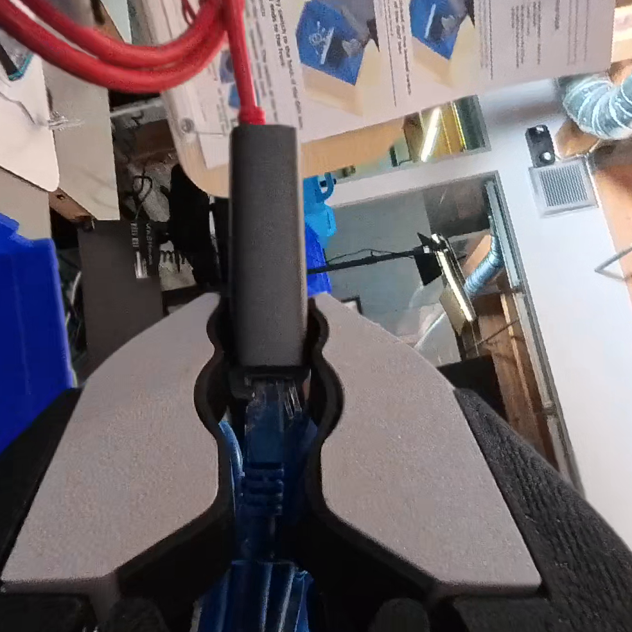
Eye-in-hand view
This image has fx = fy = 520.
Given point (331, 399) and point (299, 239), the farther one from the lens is point (299, 239).
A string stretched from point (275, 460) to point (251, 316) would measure 3.2 cm.
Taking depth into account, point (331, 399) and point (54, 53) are 9.2 cm apart.
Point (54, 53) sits 10.6 cm from the camera.
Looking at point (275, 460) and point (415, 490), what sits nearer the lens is point (415, 490).
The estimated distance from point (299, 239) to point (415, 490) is 6.1 cm.
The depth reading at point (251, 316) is 10.9 cm.
